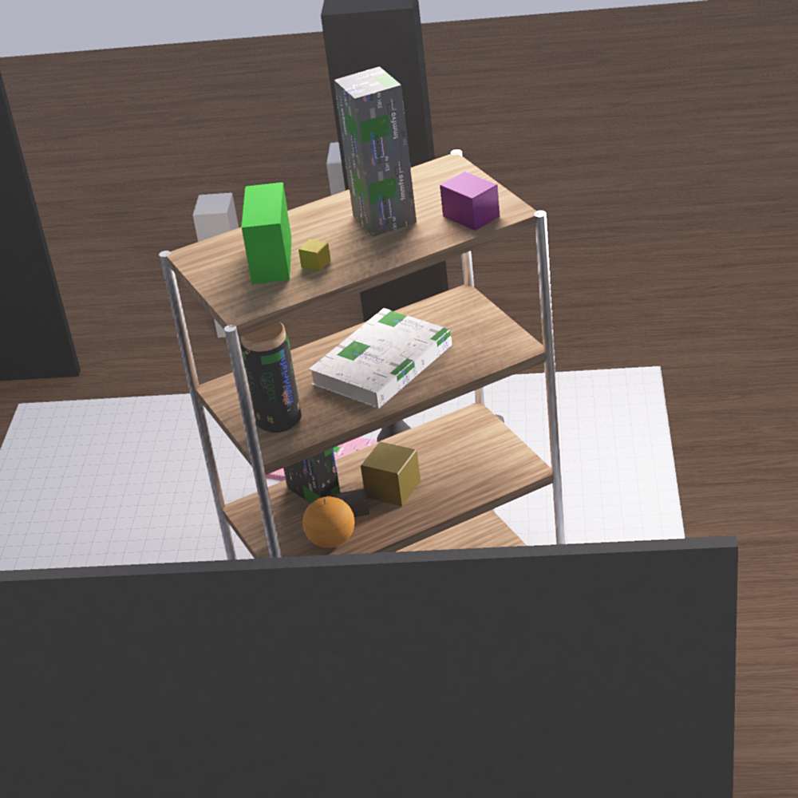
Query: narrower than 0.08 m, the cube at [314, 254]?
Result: yep
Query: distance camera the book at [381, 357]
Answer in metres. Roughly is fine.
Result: about 2.3 m
